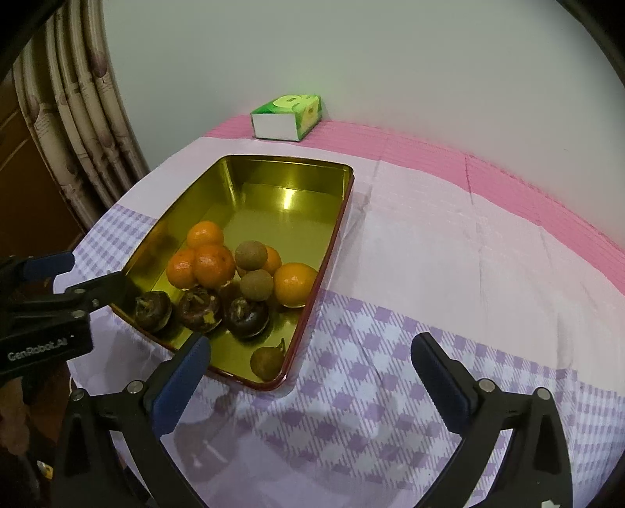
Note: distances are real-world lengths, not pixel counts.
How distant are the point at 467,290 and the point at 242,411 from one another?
231 mm

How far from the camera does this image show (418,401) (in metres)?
0.15

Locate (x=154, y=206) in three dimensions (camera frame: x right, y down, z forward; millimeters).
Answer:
(-237, -88, 302)

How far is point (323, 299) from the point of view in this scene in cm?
20.7

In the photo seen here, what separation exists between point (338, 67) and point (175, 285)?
47.8 cm

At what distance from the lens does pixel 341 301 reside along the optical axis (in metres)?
0.20

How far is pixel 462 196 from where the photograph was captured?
0.965 ft

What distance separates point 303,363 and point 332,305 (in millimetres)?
56

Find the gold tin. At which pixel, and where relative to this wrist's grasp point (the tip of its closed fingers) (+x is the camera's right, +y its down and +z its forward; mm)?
(289,176), offset (-27, -147, 155)

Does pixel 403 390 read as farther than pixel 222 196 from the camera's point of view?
No

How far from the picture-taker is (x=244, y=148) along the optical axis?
0.39 meters

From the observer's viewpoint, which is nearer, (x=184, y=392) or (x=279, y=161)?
(x=184, y=392)

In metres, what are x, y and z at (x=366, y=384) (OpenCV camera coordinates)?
(0.042, 0.089, 0.161)

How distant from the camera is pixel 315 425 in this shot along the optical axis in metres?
0.14

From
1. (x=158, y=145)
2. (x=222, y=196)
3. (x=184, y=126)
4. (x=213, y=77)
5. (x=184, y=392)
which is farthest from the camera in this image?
(x=158, y=145)

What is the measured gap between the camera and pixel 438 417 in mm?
138

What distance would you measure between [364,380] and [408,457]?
7.4 centimetres

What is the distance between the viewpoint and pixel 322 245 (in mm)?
242
